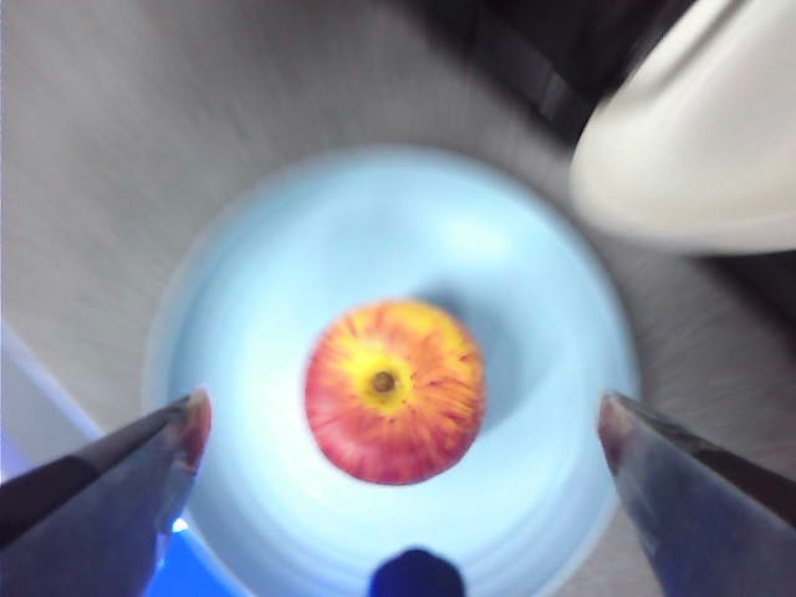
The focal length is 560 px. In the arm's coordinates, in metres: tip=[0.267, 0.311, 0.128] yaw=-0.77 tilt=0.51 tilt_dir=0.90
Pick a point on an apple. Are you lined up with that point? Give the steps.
Apple: at (393, 397)
Spot straight below the gripper: (421, 390)
Error right in the picture ≈ -0.008 m
Error up in the picture ≈ -0.001 m
Picture right, in the arm's axes = (cos(yaw), sin(yaw)) = (cos(-0.77), sin(-0.77)) = (0.718, -0.696)
Picture up, in the arm's axes = (-sin(yaw), cos(yaw)) = (0.696, 0.718)
Move = error right × picture right + error up × picture up = -0.008 × (0.718, -0.696) + (-0.001) × (0.696, 0.718) = (-0.006, 0.005) m
New position = tip + move = (0.267, 0.311) + (-0.006, 0.005) = (0.261, 0.316) m
Distance to move = √((-0.006)² + 0.005²) = 0.008 m
Lined up (within 0.02 m)? 0.008 < 0.02, so yes
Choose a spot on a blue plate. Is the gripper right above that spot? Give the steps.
Blue plate: at (341, 233)
Spot straight below the gripper: (421, 390)
Error right in the picture ≈ -0.036 m
Error up in the picture ≈ 0.070 m
Picture right, in the arm's axes = (cos(yaw), sin(yaw)) = (cos(-0.77), sin(-0.77)) = (0.718, -0.696)
Picture up, in the arm's axes = (-sin(yaw), cos(yaw)) = (0.696, 0.718)
Move = error right × picture right + error up × picture up = -0.036 × (0.718, -0.696) + 0.070 × (0.696, 0.718) = (0.023, 0.075) m
New position = tip + move = (0.267, 0.311) + (0.023, 0.075) = (0.290, 0.386) m
Distance to move = √(0.023² + 0.075²) = 0.078 m
Lined up (within 0.02 m)? 0.078 ≥ 0.02, so no
